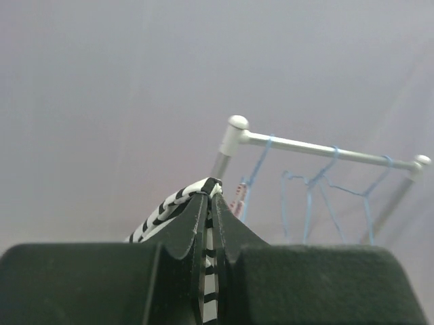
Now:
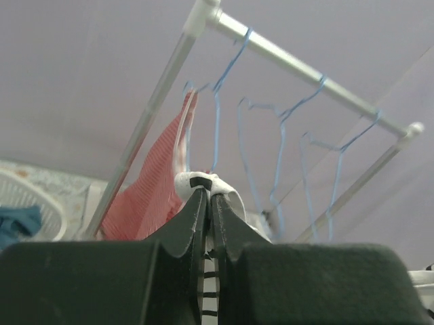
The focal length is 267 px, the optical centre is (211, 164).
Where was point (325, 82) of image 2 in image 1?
[339, 151]
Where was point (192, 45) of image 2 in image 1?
[229, 159]
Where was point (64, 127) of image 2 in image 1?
[108, 223]
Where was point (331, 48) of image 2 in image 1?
[326, 98]
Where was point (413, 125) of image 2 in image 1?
[420, 158]
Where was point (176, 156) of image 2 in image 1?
hidden
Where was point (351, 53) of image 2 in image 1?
[345, 97]
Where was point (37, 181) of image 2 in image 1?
hidden
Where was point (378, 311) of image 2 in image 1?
on the gripper
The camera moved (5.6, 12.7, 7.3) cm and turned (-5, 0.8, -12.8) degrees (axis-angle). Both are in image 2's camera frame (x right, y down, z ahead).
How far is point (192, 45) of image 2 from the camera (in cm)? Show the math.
In image 1: (229, 159)
Lens distortion: small
Corrected for the turn = (229, 159) rotated by (5, -0.8, 12.8) degrees = (229, 140)
Shift in y = 140 - 45 = 95 px
Pixels from centre = 140 - 164 = -24 px
Depth = (focal length · move down - pixels from centre · move ahead) / shift = (267 · 12.7 - (-24) · 7.3) / 95 = (3390.9 - (-175.2)) / 95 = 3566.1 / 95 = 37.5 cm
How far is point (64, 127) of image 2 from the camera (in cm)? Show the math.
In image 1: (108, 223)
Lens distortion: small
Corrected for the turn = (108, 223) rotated by (5, -0.8, 12.8) degrees = (97, 175)
Shift in y = 175 - 127 = 48 px
Pixels from centre = 175 - 164 = 11 px
Depth = (focal length · move down - pixels from centre · move ahead) / shift = (267 · 12.7 - 11 · 7.3) / 48 = (3390.9 - 80.3) / 48 = 3310.6 / 48 = 69.0 cm
